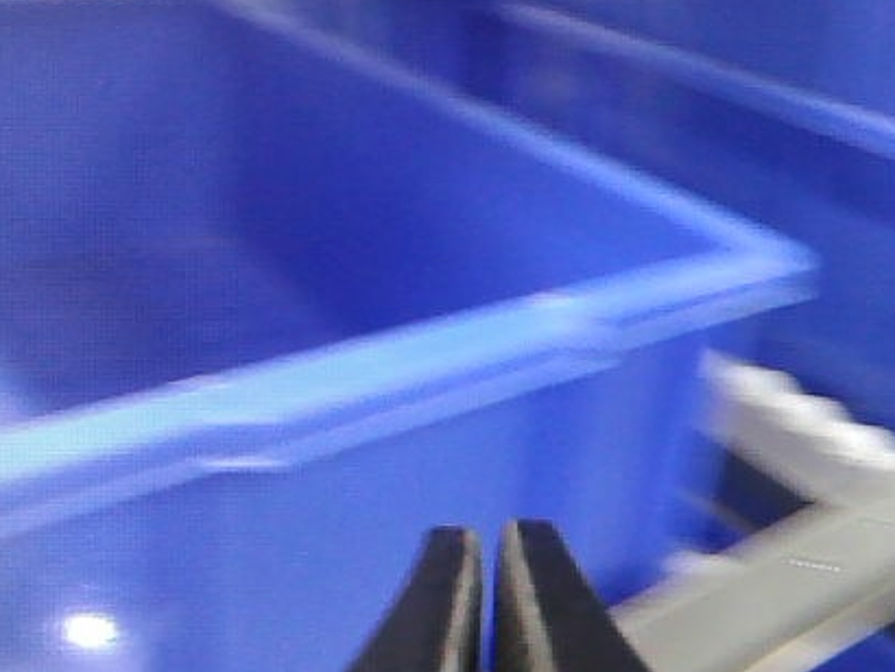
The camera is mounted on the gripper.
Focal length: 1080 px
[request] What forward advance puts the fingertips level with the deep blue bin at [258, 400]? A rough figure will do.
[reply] 0.15 metres.
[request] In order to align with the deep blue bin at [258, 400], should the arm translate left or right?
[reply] Left.
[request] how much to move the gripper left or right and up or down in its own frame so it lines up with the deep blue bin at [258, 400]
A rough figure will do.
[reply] Left 0.06 metres, down 0.05 metres.
